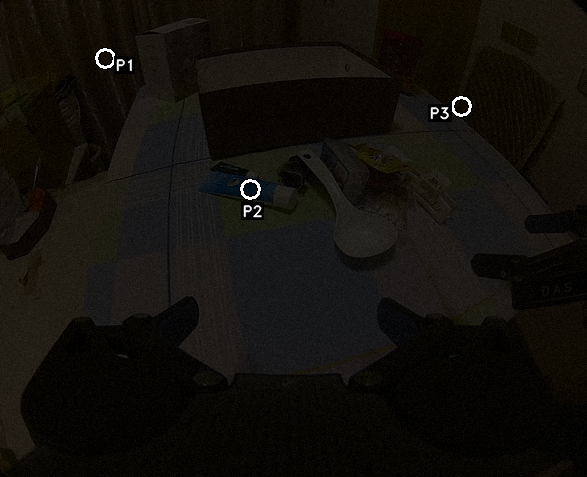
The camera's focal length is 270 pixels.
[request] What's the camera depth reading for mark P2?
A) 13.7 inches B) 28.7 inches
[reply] A
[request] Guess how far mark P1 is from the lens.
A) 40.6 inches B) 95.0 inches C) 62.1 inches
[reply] A
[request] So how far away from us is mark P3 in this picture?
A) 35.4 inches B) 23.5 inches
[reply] A
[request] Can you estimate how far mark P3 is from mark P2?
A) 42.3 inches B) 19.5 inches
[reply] A
